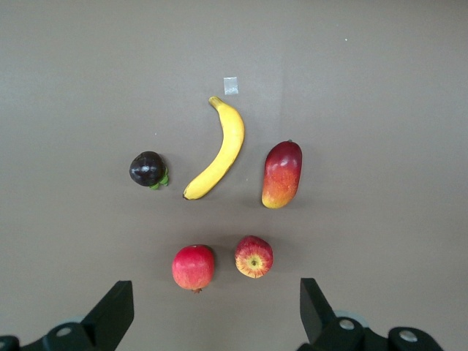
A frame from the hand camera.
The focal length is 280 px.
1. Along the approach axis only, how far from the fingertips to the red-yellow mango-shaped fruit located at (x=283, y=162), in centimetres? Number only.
31.1
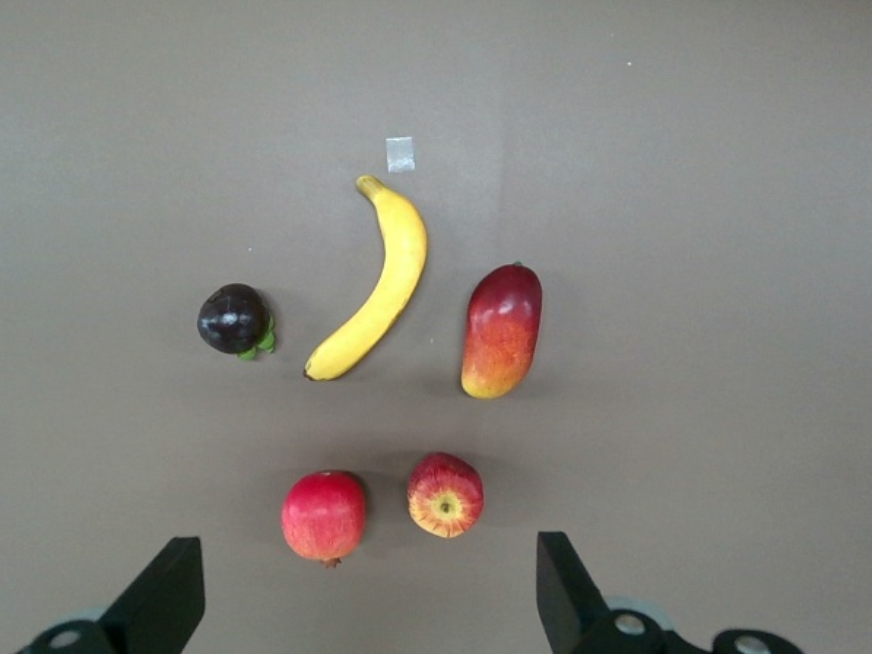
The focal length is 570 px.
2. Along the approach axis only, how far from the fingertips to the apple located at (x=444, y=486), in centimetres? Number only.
31.7
